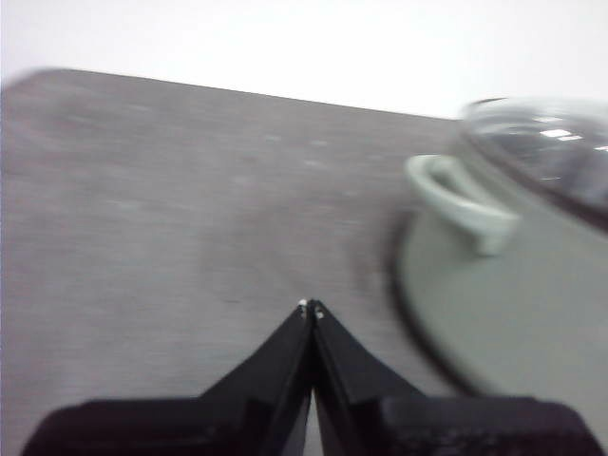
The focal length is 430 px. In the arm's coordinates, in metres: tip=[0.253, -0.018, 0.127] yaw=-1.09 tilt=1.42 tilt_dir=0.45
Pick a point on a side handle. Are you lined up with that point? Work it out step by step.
Side handle: pixel (461, 200)
Where the gripper would land if lowered vertically: below the image
Error right in the image ≈ 0.074 m
Error up in the image ≈ 0.090 m
Image right, in the arm's axes = (cos(yaw), sin(yaw)) = (cos(-1.09), sin(-1.09)) = (0.462, -0.887)
Image up, in the arm's axes = (-sin(yaw), cos(yaw)) = (0.887, 0.462)
Move = error right * image right + error up * image up = 0.074 * (0.462, -0.887) + 0.090 * (0.887, 0.462) = (0.114, -0.024) m
Goal = tip + move = (0.253, -0.018) + (0.114, -0.024) = (0.367, -0.042) m
Length of the move = sqrt(0.114^2 + (-0.024)^2) = 0.116 m
Lined up (within 0.02 m)? 0.116 >= 0.02, so no
